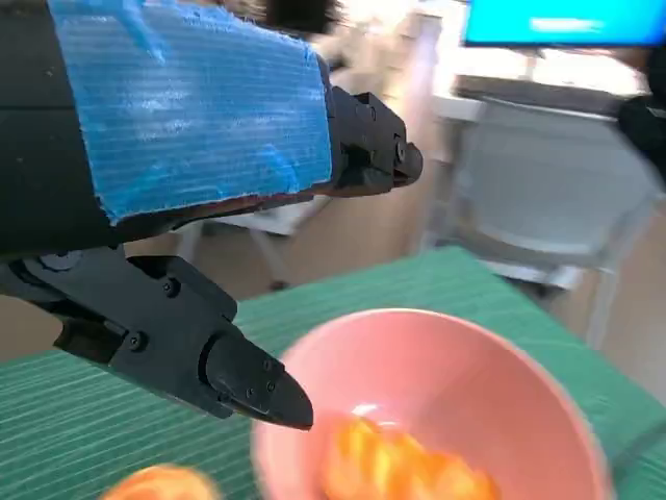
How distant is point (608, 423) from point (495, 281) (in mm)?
199

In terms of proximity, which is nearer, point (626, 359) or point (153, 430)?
point (153, 430)

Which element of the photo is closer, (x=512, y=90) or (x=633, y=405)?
(x=633, y=405)

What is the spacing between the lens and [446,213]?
1.154m

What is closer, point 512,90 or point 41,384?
point 41,384

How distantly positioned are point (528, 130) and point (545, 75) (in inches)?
15.05

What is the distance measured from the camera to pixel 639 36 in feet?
3.286

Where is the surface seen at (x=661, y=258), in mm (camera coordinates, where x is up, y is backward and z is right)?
(-27, -1748, 1427)

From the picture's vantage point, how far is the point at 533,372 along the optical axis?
0.276 meters

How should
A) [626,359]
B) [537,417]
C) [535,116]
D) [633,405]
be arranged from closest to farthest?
[537,417]
[633,405]
[535,116]
[626,359]

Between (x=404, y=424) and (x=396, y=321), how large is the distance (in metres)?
0.084

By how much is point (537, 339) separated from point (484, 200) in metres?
0.692

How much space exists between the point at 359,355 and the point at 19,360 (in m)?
0.315

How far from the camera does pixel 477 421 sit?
0.302 meters

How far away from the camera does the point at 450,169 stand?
1107 mm

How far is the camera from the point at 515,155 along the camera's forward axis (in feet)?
3.204

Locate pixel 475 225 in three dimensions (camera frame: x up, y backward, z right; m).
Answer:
(0.073, -1.107, 0.389)

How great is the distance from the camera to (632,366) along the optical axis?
1.248m

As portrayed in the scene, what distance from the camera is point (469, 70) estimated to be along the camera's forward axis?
122.1 cm

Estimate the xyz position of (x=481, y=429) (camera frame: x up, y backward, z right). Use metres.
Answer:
(-0.130, -0.299, 0.110)

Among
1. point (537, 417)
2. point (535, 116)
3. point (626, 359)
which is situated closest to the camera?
point (537, 417)

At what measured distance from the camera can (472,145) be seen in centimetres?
100.0

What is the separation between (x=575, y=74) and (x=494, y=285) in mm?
1071
